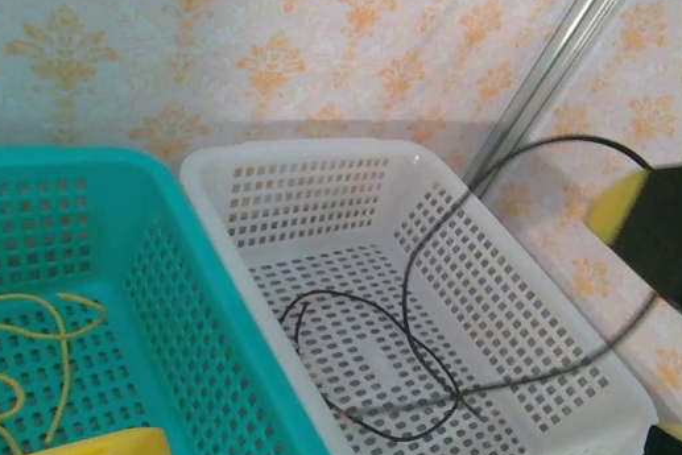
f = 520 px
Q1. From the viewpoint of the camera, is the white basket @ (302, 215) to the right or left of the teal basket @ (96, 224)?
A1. right

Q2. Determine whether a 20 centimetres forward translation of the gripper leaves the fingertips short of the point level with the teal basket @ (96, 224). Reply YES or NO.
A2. YES

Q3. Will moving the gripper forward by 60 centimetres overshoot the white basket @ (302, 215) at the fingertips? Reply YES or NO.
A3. YES

